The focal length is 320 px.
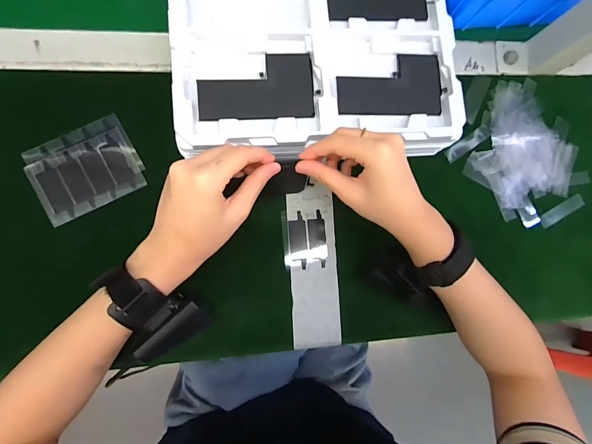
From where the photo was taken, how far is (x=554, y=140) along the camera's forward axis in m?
0.387

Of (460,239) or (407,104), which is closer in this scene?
(460,239)

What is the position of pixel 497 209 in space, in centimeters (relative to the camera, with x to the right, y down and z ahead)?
(23.5, -1.5, 37.3)

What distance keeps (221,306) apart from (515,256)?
333 millimetres

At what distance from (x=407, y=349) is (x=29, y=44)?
113.3cm

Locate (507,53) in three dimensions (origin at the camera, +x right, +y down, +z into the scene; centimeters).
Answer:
(25.5, -20.4, 38.6)

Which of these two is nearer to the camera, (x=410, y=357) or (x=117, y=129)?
(x=117, y=129)

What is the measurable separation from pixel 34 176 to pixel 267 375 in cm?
37.9

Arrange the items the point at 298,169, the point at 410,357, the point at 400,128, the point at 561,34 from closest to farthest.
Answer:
the point at 298,169, the point at 400,128, the point at 561,34, the point at 410,357

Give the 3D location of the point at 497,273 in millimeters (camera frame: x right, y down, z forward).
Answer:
(228, 58, 362)

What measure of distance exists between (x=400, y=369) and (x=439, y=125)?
967 millimetres

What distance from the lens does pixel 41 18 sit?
44.5cm

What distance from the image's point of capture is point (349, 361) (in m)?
0.518

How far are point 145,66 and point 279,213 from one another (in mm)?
204

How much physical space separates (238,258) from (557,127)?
41.7cm

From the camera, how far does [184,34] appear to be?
11.29 inches

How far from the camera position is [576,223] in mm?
387

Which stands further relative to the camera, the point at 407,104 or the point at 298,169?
the point at 407,104

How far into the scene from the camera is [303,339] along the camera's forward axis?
33.1cm

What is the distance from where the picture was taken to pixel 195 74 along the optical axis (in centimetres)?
28.8

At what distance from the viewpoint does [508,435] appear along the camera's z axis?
27.3 cm

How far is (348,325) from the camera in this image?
0.335m

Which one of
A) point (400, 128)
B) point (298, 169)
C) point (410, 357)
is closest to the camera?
point (298, 169)
